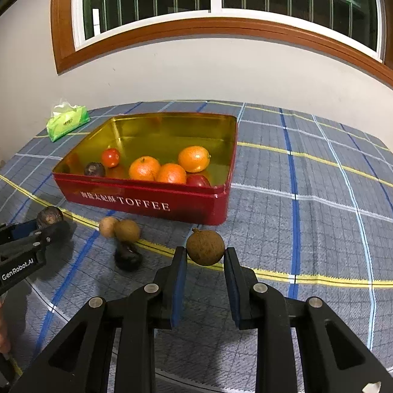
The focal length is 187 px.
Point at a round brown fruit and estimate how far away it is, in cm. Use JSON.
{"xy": [205, 247], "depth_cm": 11.1}
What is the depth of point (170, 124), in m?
0.296
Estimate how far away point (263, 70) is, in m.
0.471
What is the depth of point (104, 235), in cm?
16.4
